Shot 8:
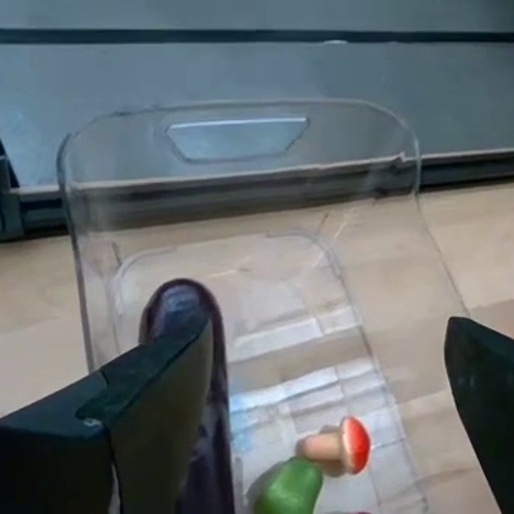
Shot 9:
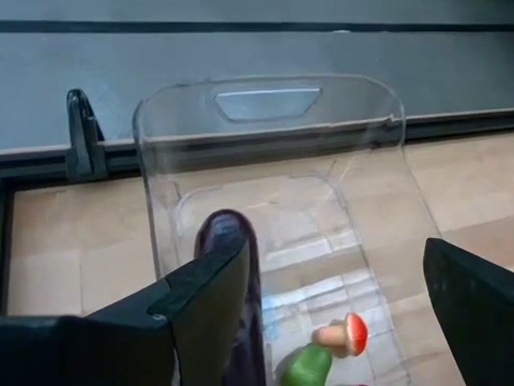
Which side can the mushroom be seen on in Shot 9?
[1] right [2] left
1
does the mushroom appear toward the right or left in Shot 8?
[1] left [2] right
2
